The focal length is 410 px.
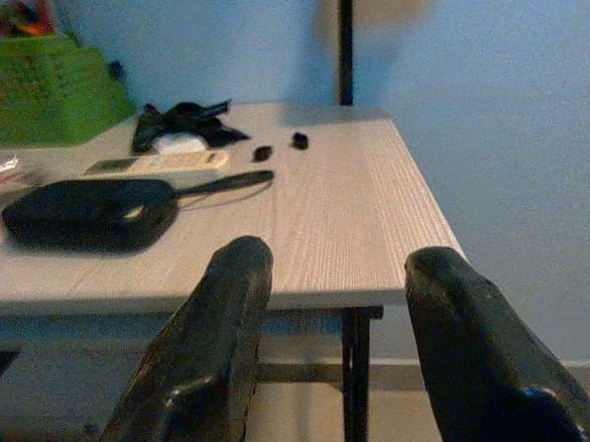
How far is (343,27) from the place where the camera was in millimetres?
585

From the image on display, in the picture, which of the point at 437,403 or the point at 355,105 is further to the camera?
the point at 355,105

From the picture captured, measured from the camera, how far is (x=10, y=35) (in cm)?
56.1

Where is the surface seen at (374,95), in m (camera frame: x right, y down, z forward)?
(0.127, -0.200, 0.653)

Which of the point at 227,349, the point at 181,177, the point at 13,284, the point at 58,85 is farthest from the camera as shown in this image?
the point at 58,85

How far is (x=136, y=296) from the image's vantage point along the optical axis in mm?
245

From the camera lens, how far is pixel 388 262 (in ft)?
0.844

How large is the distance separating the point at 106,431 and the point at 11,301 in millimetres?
253

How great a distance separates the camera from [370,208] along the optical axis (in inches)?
12.80

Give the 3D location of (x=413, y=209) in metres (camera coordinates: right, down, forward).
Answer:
(0.094, -0.009, 0.321)

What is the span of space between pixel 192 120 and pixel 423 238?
1.122 feet

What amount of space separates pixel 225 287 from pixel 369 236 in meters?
0.223

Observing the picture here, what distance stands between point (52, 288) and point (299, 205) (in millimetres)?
182

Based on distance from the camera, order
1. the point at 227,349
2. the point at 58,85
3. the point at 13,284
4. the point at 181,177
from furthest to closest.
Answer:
the point at 58,85 > the point at 181,177 > the point at 13,284 > the point at 227,349

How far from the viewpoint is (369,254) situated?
0.874ft

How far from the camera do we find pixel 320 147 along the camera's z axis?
47.0 cm

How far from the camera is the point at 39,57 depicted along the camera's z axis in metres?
0.503

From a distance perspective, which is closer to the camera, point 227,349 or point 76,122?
point 227,349

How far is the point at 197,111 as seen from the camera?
1.728ft

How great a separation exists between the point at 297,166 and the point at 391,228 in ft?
0.487

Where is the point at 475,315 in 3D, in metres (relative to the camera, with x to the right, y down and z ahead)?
(0.031, 0.016, 0.068)

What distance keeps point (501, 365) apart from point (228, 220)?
0.884 ft

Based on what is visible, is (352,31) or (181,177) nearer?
(181,177)
